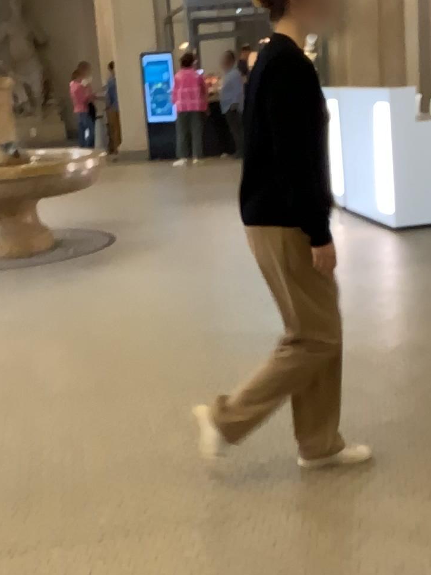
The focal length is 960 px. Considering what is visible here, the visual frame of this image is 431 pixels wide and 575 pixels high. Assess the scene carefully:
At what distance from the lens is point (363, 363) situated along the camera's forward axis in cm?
453

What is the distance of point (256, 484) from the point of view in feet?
10.8

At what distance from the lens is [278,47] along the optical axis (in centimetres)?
292

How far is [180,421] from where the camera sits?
3.93 m

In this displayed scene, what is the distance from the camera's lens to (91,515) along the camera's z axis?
10.4 feet

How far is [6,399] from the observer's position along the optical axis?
4.35 meters

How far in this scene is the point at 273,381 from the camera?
319cm

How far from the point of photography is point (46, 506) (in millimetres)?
3251

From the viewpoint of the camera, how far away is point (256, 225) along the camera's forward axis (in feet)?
10.1
